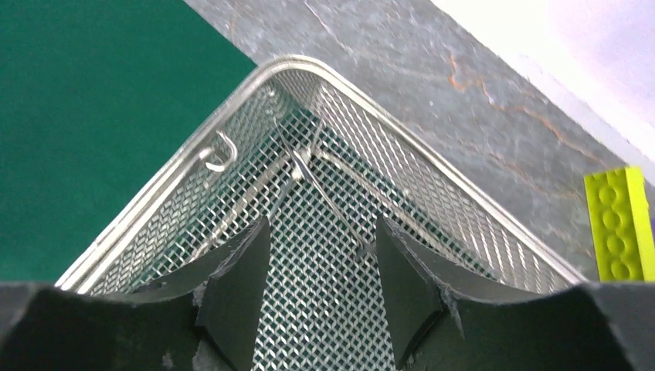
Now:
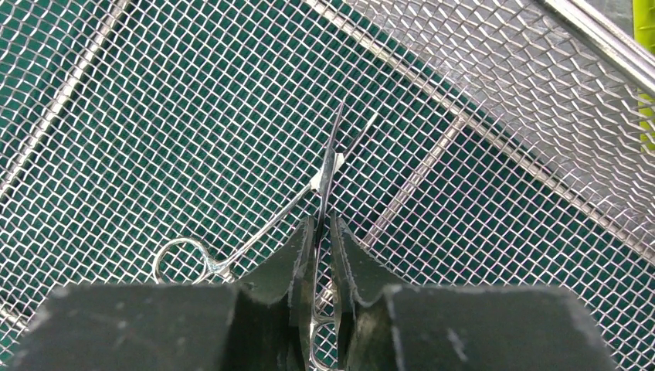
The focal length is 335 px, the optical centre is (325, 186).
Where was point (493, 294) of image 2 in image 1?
on the gripper
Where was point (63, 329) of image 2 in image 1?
on the gripper
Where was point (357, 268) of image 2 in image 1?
on the gripper
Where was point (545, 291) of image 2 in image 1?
on the gripper
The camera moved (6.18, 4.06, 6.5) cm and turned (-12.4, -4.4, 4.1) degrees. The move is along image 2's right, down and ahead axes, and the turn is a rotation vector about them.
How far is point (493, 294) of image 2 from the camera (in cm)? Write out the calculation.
In image 1: it moves with the camera, so can't triangulate
Estimated depth ≈ 3.3 cm
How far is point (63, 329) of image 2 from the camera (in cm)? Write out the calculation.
In image 1: it moves with the camera, so can't triangulate
Estimated depth ≈ 3.1 cm
